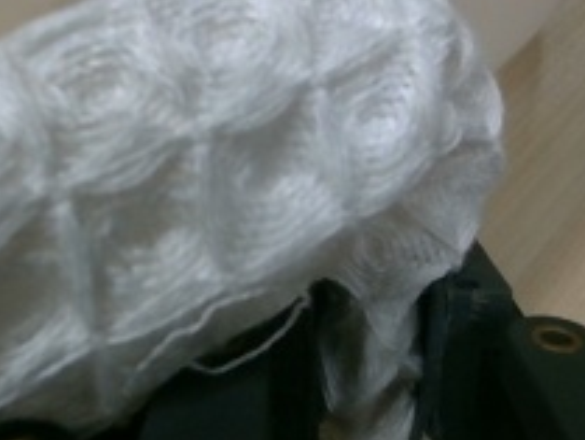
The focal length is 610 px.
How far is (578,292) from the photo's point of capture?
164 mm

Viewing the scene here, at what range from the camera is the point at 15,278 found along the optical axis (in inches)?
2.30

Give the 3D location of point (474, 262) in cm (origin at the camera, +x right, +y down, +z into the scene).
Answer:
(2.5, 0.6, 8.5)

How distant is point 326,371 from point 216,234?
0.029 m

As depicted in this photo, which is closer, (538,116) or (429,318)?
(429,318)

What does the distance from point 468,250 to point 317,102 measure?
0.115 feet

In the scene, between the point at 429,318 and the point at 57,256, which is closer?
the point at 57,256

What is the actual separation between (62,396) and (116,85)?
1.25 inches

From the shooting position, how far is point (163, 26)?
0.205ft

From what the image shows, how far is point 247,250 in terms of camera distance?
6.6 cm

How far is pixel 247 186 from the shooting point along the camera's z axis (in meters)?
0.065

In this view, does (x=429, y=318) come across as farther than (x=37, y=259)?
Yes

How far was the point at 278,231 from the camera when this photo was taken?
0.066m

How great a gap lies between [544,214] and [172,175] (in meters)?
0.140

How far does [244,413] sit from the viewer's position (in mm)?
61

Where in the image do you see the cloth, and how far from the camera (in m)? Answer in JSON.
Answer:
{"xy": [102, 186], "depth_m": 0.059}

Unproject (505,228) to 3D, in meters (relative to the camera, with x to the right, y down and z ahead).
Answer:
(0.061, 0.002, 0.173)

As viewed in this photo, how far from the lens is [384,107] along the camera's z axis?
0.223 ft
